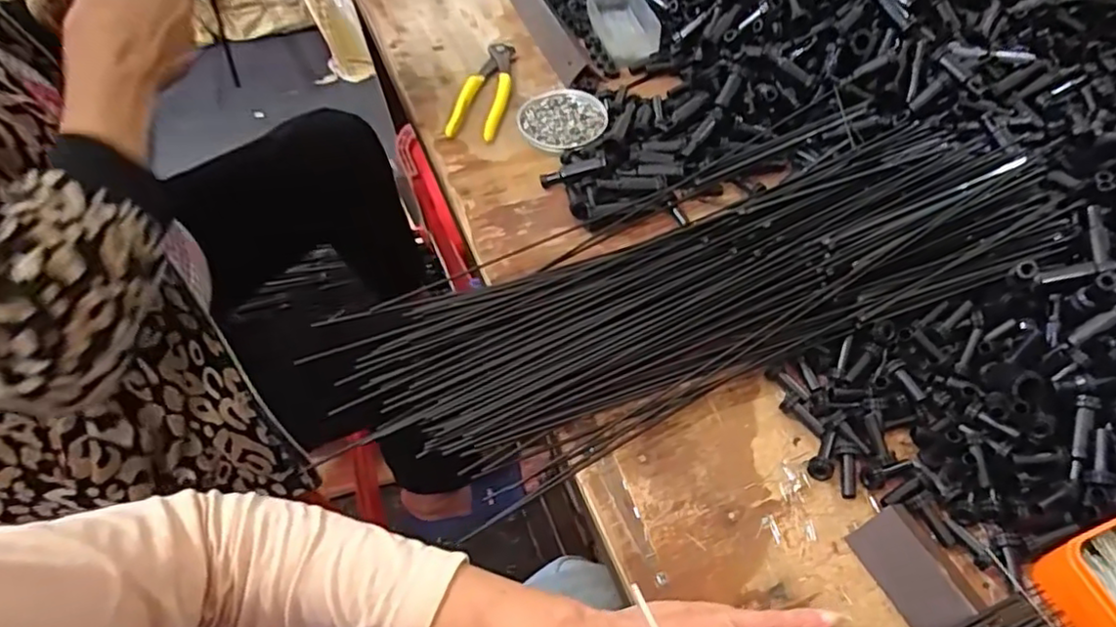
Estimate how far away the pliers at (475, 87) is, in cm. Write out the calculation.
Edges: (494, 43), (454, 138)
Physical size parallel to the image plane: about 11.2 cm
Apparent size = sqrt((494 - 454)^2 + (138 - 43)^2) = 103 px
Focal length: about 640 px
Depth = focal length * physical size / apparent size = 640 * 11.2 / 103 = 69.6 cm
